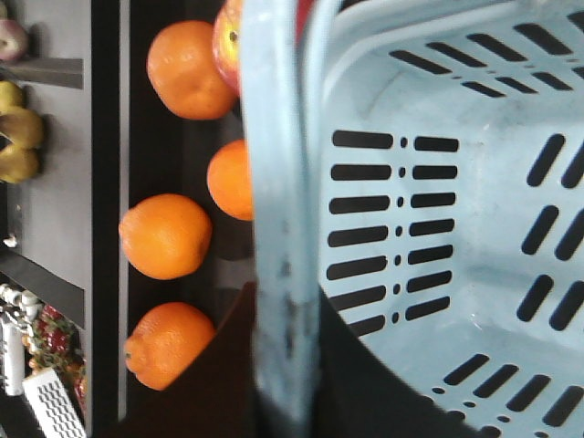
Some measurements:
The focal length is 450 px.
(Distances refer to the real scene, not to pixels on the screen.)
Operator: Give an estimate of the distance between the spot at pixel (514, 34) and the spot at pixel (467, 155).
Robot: 11.8 cm
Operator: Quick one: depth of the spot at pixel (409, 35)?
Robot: 17.8 cm
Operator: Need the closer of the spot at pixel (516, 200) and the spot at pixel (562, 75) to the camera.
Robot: The spot at pixel (562, 75)
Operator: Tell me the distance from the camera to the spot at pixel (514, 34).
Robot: 17.0 cm
